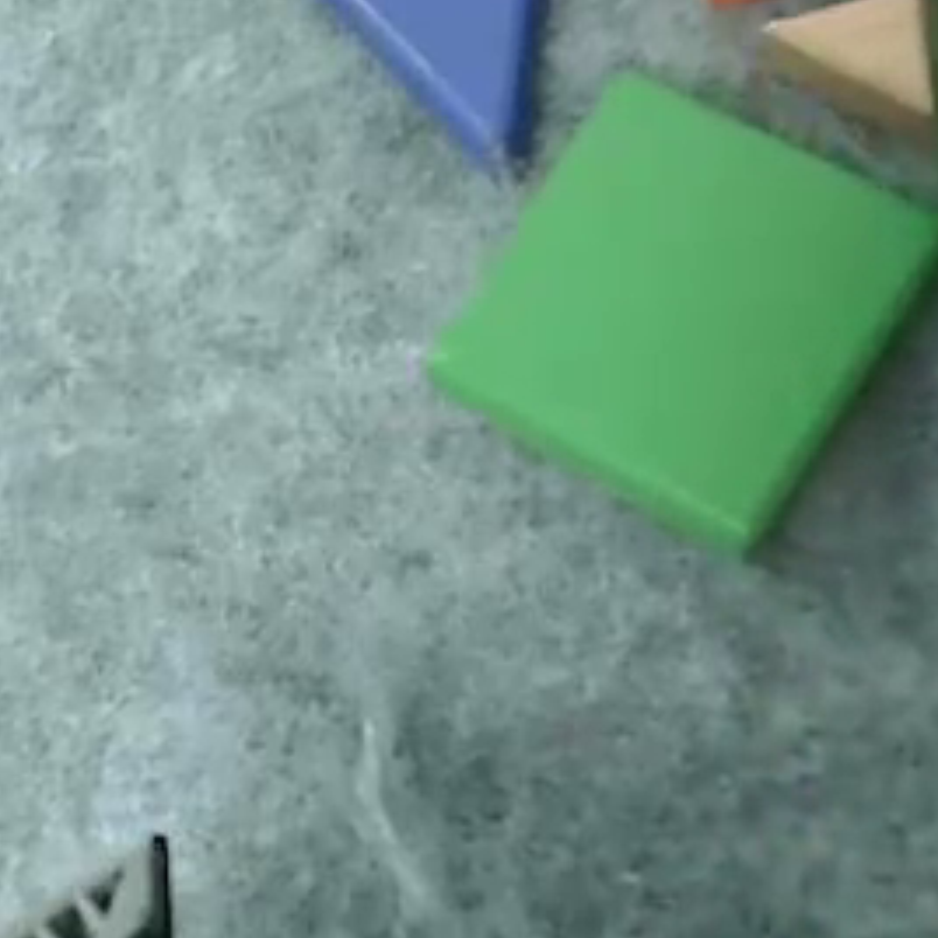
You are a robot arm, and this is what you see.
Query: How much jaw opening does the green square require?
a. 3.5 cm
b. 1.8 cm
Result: a. 3.5 cm
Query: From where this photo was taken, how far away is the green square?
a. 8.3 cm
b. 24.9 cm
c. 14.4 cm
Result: c. 14.4 cm
